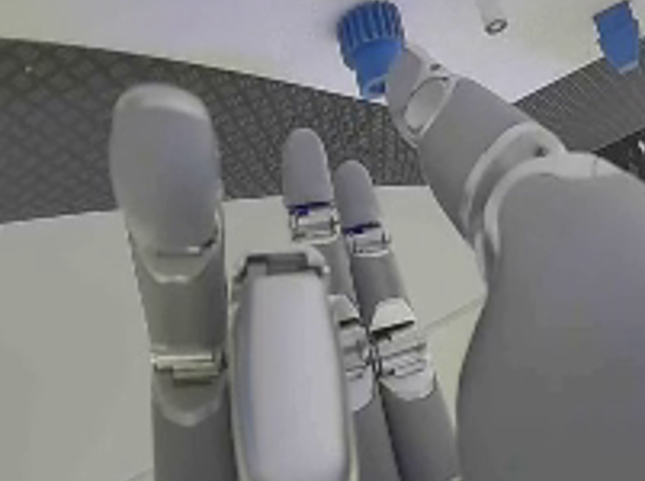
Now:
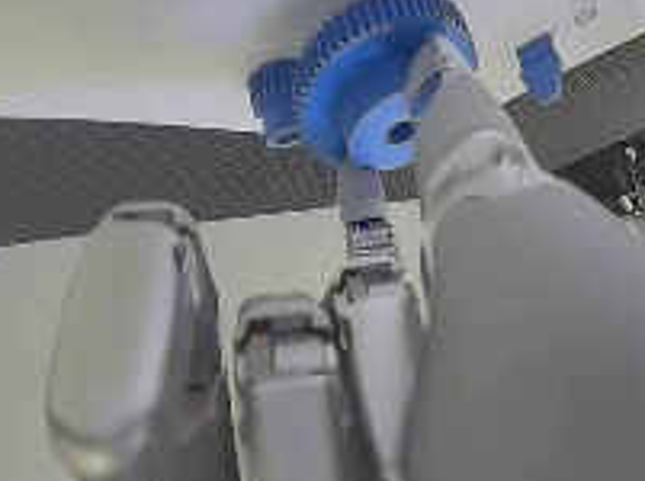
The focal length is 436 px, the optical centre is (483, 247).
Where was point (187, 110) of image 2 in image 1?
[264, 55]
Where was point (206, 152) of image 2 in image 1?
[270, 111]
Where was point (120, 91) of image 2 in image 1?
[196, 23]
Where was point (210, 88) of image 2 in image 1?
[287, 29]
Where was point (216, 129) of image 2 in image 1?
[283, 83]
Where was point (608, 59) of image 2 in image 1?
out of view
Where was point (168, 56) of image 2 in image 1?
out of view
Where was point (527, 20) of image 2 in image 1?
out of view
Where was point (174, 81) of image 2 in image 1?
[260, 16]
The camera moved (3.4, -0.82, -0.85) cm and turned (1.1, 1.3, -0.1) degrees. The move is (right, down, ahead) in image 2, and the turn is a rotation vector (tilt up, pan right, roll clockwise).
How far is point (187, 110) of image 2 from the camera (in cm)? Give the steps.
In image 1: (264, 55)
Lens distortion: too large to triangulate
Depth ≈ 13.6 cm
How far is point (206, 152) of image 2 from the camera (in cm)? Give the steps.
In image 1: (270, 111)
Lens distortion: too large to triangulate
Depth ≈ 17.7 cm
